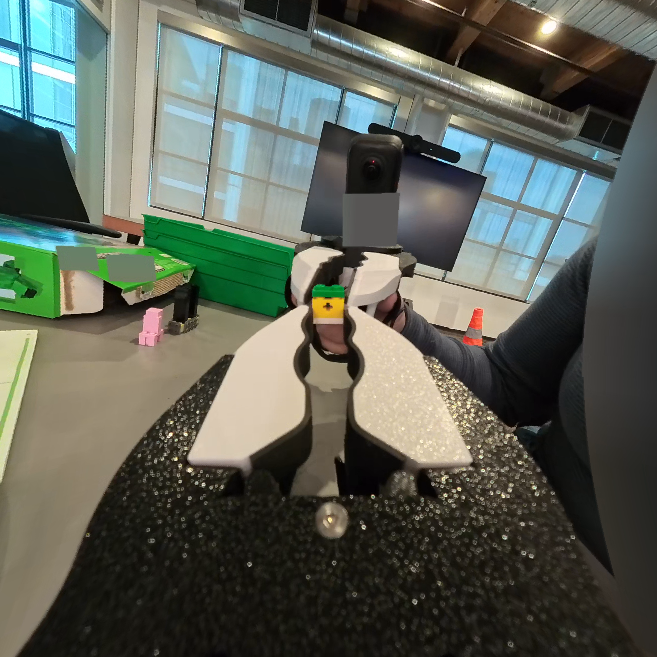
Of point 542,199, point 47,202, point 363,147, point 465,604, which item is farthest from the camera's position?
point 542,199

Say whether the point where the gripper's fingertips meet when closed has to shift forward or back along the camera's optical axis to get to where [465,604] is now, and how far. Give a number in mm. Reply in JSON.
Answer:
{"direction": "back", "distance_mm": 103}

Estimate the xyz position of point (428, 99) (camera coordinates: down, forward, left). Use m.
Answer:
(-2.894, 3.477, -1.263)

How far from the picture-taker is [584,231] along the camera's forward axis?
14.204ft

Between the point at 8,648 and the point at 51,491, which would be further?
the point at 51,491

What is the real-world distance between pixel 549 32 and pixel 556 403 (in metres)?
4.087

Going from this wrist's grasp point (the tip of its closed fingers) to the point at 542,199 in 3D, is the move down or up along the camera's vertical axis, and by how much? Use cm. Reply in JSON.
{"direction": "up", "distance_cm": 194.8}

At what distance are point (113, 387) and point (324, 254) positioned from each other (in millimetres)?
209

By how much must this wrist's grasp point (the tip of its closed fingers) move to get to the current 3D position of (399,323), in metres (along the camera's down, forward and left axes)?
(0.004, 0.122, -0.068)

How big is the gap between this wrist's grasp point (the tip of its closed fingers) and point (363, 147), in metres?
0.156

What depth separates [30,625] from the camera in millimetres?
100

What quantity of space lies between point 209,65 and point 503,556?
4957mm

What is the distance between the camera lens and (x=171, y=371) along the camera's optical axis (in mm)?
277

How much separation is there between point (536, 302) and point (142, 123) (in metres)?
4.767

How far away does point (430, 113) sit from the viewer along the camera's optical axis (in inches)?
139.68

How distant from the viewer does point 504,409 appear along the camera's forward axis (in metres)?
0.359

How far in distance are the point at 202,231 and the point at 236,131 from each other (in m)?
4.109

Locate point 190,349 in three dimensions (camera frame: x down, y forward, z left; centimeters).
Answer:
(2.6, 33.0, 16.5)

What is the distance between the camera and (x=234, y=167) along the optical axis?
3773mm

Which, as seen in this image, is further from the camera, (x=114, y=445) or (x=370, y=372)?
(x=114, y=445)

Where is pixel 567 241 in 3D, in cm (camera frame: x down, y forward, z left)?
(-137.6, 437.3, -378.7)

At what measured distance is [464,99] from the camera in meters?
3.133

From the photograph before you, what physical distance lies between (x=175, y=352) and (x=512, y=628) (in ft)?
1.123

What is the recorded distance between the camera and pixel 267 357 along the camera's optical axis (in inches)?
3.70

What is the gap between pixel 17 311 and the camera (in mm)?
306

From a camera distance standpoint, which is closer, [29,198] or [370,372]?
[370,372]

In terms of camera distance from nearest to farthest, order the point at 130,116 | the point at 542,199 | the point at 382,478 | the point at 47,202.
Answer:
the point at 382,478 → the point at 47,202 → the point at 130,116 → the point at 542,199
